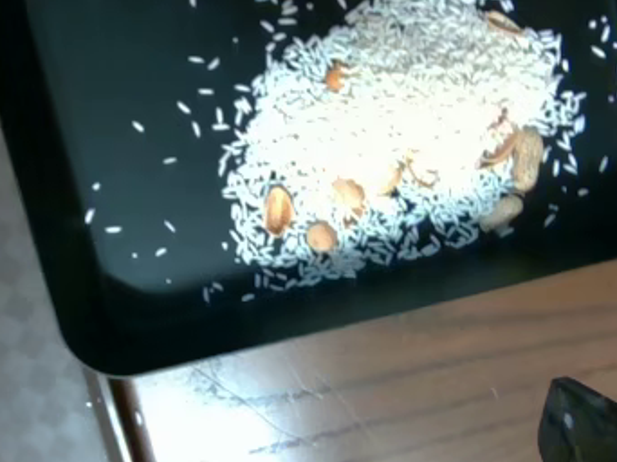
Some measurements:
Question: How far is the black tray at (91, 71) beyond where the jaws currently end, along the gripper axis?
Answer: 7.4 inches.

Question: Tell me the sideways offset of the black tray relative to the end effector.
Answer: Left 2.8 inches.

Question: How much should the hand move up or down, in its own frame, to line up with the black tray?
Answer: Up 0.9 inches.

